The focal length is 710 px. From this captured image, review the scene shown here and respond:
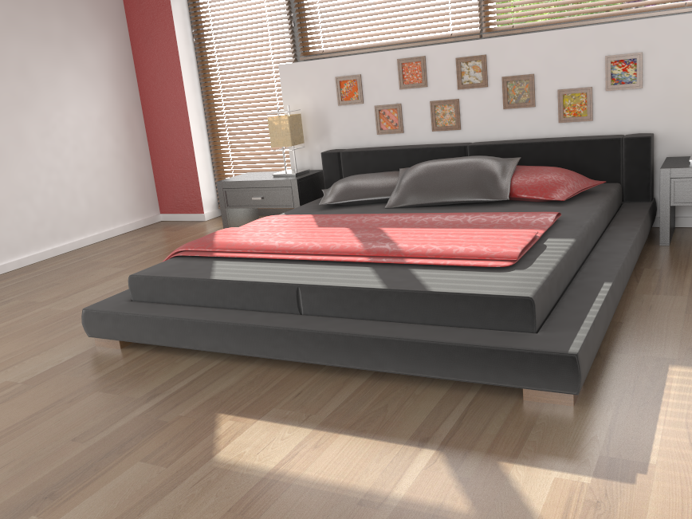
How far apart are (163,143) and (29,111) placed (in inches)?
47.4

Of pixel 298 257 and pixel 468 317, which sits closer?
pixel 468 317

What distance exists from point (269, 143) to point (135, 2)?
159cm

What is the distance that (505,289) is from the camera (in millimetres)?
2450

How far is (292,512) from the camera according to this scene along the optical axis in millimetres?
1847

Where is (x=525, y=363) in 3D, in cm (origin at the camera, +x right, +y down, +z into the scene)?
(57, 33, 225)

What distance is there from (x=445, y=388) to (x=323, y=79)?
3.15m

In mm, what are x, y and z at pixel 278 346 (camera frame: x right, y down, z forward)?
(-258, 332, 2701)

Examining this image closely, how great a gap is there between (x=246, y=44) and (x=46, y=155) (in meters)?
1.75

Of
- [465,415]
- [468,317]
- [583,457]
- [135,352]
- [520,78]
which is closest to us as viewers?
[583,457]

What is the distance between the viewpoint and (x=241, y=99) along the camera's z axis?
226 inches

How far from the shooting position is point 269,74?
5627 millimetres

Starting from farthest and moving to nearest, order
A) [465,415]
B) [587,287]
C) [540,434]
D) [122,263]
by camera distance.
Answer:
1. [122,263]
2. [587,287]
3. [465,415]
4. [540,434]

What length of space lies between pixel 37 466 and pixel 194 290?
1024 millimetres

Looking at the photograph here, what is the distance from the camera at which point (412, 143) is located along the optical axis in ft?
15.9

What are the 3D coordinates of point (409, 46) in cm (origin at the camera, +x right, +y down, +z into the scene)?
(44, -149, 495)

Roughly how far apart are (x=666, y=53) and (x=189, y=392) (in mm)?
3208

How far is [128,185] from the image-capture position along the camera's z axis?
592 centimetres

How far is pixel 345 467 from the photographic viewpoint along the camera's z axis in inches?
80.0

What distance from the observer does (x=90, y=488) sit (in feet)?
6.77

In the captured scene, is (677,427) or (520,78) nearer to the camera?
(677,427)

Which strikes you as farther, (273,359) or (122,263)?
(122,263)

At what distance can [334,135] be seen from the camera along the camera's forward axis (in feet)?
16.8
